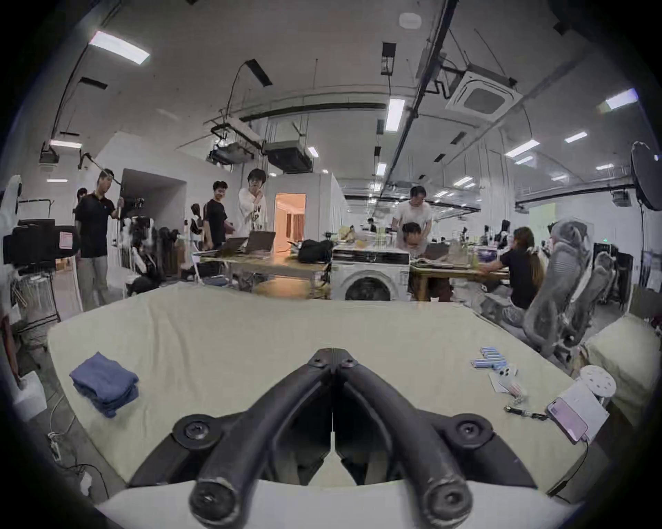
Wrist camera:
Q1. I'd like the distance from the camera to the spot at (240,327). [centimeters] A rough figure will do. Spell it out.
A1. Seventy centimetres

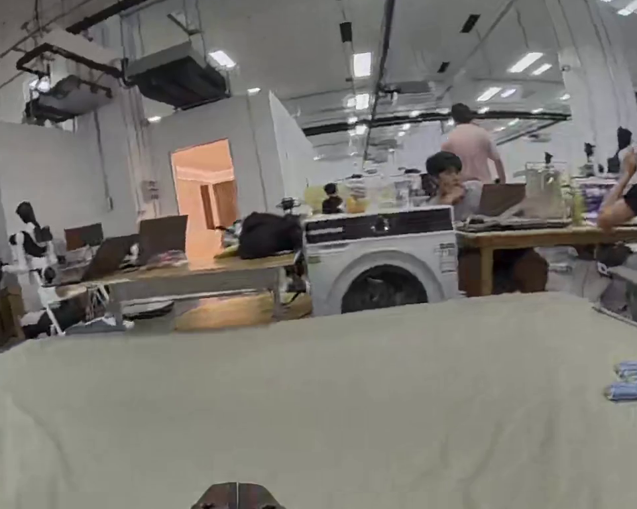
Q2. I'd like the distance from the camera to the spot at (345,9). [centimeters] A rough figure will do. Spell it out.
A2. Seven hundred fifteen centimetres

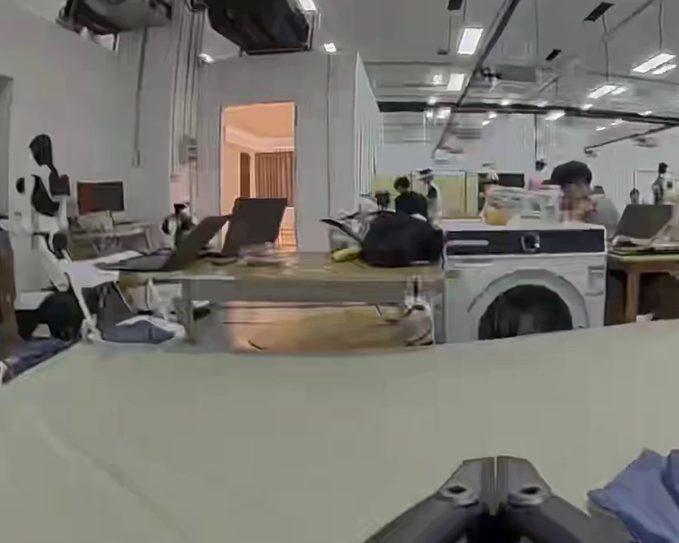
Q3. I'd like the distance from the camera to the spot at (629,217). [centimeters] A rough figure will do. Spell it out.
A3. One hundred sixty-nine centimetres

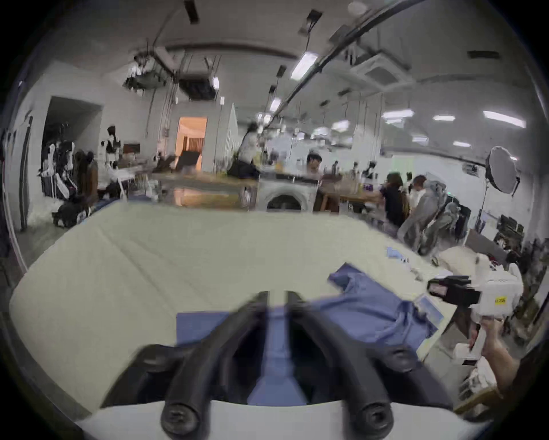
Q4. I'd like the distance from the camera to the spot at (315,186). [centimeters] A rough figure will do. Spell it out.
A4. One hundred fifty-three centimetres

